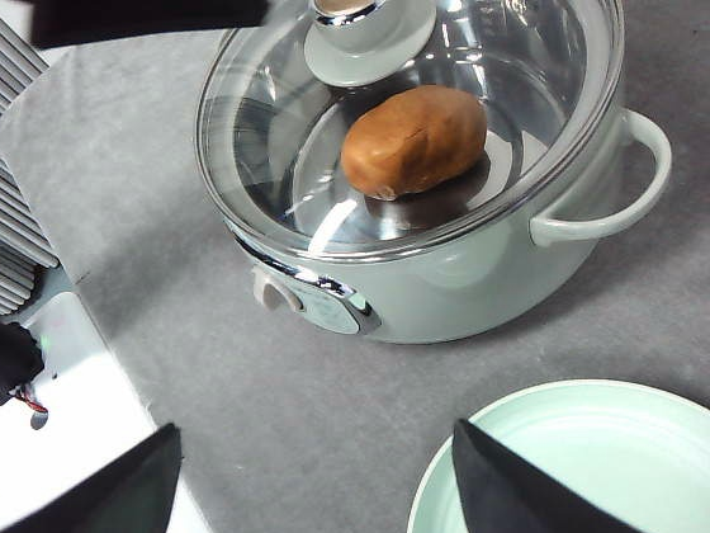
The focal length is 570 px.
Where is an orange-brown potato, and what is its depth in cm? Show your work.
Pixel: (415, 141)
Opposite edges: (343, 172), (485, 109)
Size in the image = sqrt((485 - 343)^2 + (172 - 109)^2) = 155 px
Actual size: about 9.5 cm
Depth = focal length * actual size / size in the image = 570 * 9.5 / 155 = 34.9 cm
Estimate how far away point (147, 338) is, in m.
0.492
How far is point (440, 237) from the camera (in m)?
0.273
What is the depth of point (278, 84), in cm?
40.8
